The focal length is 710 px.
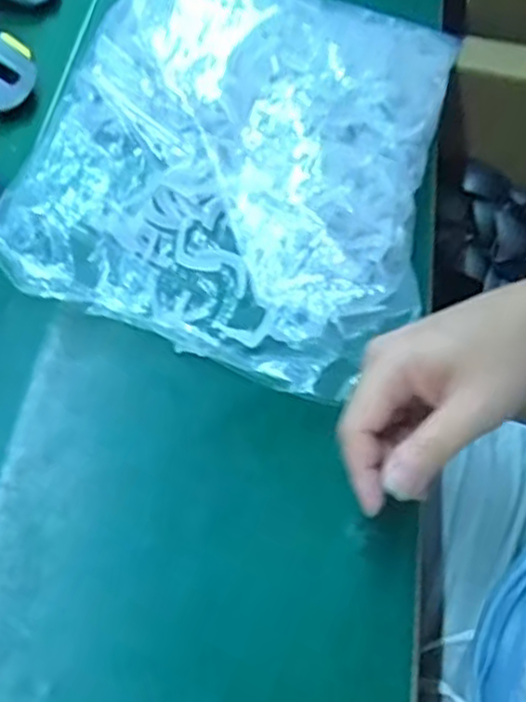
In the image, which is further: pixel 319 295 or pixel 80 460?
pixel 319 295

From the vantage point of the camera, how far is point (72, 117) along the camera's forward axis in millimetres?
536

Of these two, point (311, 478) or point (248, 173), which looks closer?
point (311, 478)

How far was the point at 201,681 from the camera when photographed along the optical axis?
0.372 m

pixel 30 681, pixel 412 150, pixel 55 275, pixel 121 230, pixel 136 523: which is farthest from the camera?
pixel 412 150

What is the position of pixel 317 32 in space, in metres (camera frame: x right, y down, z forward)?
(0.044, -0.258, 0.591)

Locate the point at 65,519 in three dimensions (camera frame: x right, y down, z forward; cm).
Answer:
(-11.3, 9.6, 39.8)

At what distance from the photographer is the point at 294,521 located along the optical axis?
412 mm

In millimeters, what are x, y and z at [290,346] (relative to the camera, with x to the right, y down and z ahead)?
(17, -3, 454)

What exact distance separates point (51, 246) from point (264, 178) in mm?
154

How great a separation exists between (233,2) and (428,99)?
17.4cm

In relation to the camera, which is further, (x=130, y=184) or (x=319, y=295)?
(x=130, y=184)

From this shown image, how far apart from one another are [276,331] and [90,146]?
0.669 ft

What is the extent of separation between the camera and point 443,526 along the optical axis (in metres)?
0.545

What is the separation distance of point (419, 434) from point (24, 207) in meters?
0.293

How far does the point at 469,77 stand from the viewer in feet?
2.698

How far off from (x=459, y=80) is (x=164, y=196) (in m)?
0.473

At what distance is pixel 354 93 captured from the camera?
1.826 feet

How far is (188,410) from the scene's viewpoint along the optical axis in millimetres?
442

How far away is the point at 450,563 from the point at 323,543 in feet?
0.575

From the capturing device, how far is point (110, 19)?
597 mm

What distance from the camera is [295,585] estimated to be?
1.292 feet

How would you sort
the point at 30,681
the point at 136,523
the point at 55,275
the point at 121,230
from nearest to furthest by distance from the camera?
the point at 30,681, the point at 136,523, the point at 55,275, the point at 121,230
